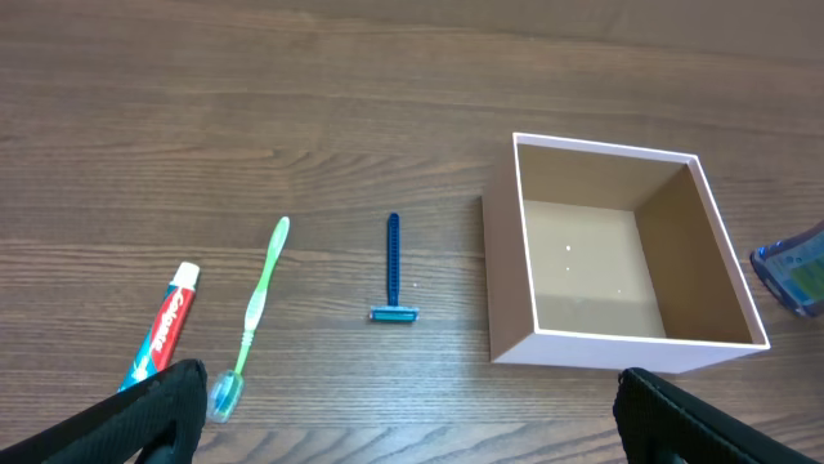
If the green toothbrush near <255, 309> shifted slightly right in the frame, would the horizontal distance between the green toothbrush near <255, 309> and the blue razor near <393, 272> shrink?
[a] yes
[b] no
[a]

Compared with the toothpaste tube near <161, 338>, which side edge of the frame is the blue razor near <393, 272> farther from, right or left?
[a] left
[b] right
[a]

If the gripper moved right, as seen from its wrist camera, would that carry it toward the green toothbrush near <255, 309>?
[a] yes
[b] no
[b]

